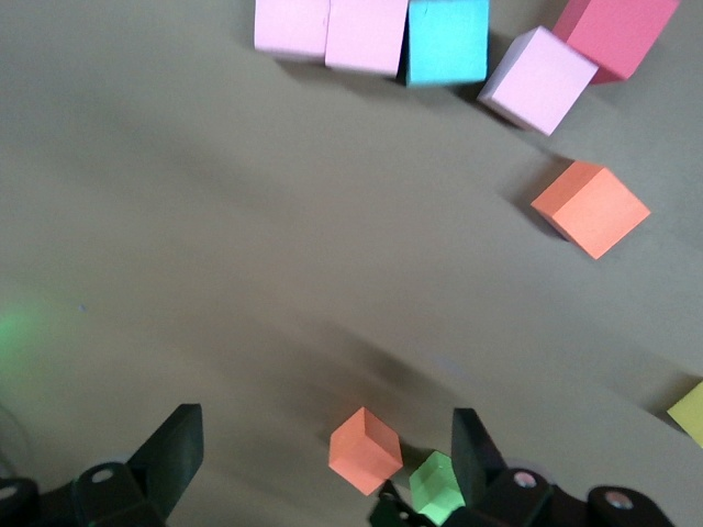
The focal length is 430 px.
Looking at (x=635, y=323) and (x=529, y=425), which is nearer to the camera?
(x=635, y=323)

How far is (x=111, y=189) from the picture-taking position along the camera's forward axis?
0.46 metres

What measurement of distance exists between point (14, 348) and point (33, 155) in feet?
0.83

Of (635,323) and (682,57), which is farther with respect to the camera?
(635,323)

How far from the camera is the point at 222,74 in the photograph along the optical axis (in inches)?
16.17

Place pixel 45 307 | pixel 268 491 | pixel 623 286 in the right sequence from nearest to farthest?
pixel 623 286 < pixel 45 307 < pixel 268 491

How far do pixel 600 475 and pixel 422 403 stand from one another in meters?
0.26

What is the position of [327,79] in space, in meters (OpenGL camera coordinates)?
(-0.026, 0.181, -0.406)

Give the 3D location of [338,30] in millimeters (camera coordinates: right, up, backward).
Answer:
(-13, 189, -336)

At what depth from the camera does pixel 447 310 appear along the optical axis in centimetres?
48.1

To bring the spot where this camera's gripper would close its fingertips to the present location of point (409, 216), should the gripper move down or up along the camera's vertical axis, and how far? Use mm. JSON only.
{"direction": "up", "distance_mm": 116}

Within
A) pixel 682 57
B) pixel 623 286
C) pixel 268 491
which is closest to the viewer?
pixel 682 57

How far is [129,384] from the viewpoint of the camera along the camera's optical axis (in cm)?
54.2

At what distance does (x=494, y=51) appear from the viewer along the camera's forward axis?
389 mm

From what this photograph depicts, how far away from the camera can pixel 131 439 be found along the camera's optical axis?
1.878 feet

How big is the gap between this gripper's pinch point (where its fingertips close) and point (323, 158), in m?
0.32

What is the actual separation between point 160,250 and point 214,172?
113 millimetres

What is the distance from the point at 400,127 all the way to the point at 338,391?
31.6cm

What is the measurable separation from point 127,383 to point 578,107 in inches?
23.73

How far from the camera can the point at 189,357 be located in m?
0.52

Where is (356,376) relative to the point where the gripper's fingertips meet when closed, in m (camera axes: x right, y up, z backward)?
(0.012, -0.069, -0.353)

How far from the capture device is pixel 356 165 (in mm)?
432

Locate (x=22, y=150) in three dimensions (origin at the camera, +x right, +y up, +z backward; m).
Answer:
(-0.353, 0.125, -0.449)

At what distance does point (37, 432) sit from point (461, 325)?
1.921 feet

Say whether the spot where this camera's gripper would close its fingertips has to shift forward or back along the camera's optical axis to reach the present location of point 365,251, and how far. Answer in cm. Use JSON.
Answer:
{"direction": "forward", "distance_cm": 29.9}

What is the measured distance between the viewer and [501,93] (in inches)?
13.57

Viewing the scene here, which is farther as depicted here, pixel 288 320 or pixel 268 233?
pixel 288 320
